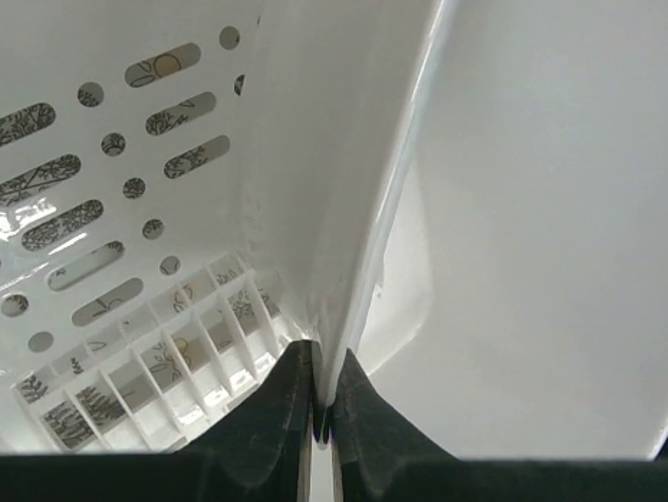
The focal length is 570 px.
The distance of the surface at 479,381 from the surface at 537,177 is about 13 centimetres.
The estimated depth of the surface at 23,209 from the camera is 19 centimetres.
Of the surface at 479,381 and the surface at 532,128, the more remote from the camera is the surface at 479,381.
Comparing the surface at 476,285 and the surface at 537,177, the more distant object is the surface at 476,285.
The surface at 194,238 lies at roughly 24 centimetres from the camera.
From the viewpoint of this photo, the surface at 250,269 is 26 centimetres away.
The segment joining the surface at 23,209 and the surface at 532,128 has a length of 20 centimetres.
